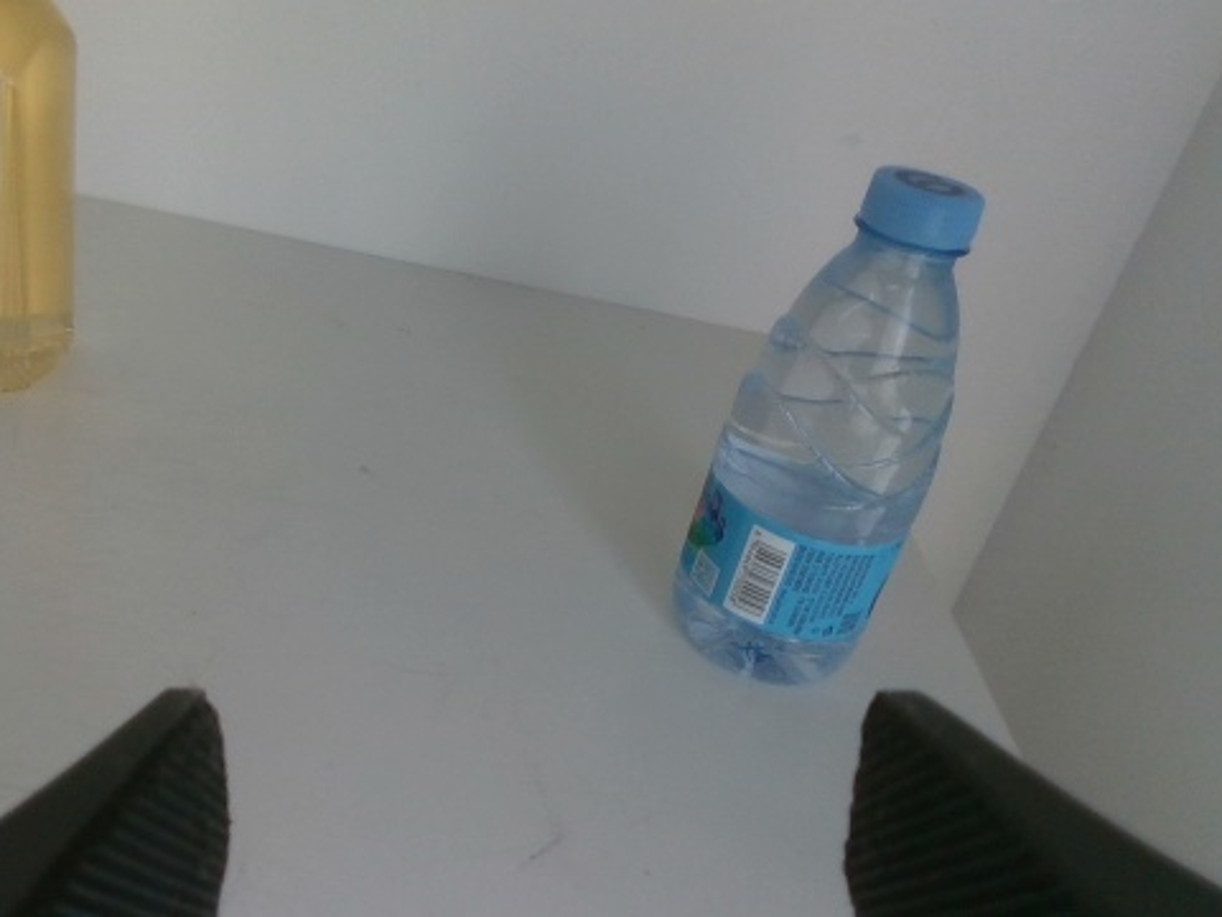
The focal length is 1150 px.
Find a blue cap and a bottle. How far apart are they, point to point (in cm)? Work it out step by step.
Blue cap: at (925, 207), depth ~ 31.7 cm
Bottle: at (833, 431), depth ~ 34.7 cm
Difference in the image plane ~ 6.3 cm
Depth difference = 34.7 - 31.7 = 3.0 cm
Straight-line distance = sqrt(difference in the image plane**2 + depth difference**2) = sqrt(6.3**2 + 3.0**2) = 7.0 cm
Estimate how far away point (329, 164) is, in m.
0.611
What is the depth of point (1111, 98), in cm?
57.9
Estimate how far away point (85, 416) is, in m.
0.447
